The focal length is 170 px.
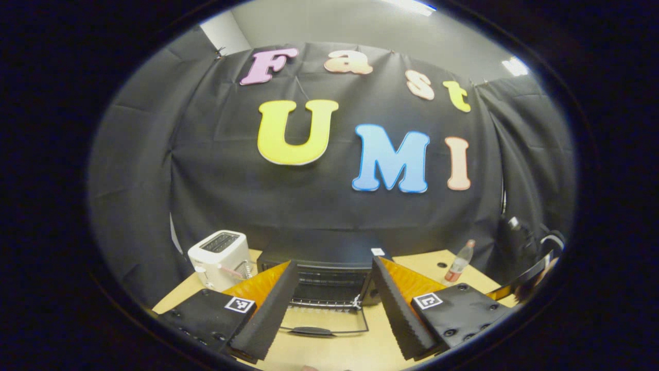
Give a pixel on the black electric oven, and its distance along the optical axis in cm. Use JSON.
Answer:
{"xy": [329, 281], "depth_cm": 44.5}

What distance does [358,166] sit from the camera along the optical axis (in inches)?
25.56

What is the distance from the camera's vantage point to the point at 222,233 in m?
0.49

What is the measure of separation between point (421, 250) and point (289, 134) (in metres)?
0.88

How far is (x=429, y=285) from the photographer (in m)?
0.08

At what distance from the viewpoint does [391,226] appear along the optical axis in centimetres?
67.4

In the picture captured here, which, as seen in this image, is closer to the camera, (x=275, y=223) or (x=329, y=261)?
(x=329, y=261)

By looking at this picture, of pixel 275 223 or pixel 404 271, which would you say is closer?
pixel 404 271

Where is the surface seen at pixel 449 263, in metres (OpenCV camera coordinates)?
(0.559, 0.392, 0.538)

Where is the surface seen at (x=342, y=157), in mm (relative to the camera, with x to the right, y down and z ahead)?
(52, -144, 645)

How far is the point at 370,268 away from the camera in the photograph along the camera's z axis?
333mm

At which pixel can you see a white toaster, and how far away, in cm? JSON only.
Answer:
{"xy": [219, 257], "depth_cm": 34.2}

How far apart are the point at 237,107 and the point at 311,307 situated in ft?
3.12

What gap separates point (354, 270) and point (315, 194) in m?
0.39

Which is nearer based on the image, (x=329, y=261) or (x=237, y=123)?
(x=329, y=261)

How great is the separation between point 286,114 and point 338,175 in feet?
1.22

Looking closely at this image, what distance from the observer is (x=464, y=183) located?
0.67 m

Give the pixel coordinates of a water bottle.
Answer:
(458,263)

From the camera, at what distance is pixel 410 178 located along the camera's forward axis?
661 millimetres

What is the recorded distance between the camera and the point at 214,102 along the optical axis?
594 mm
